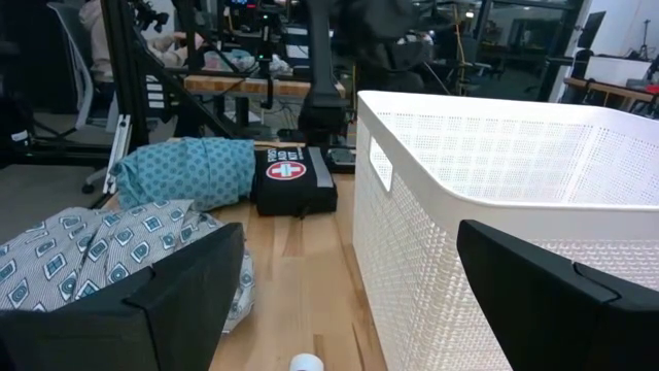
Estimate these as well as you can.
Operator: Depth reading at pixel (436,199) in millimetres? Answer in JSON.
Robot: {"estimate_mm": 190}
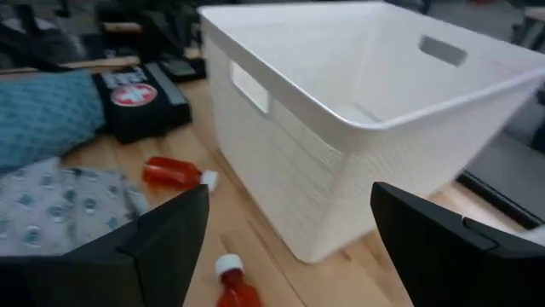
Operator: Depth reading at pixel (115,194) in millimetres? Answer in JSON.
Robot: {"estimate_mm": 300}
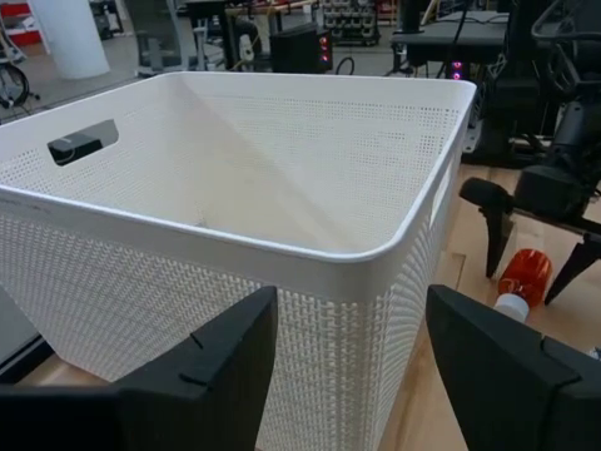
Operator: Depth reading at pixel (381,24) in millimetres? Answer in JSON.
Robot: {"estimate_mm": 5555}
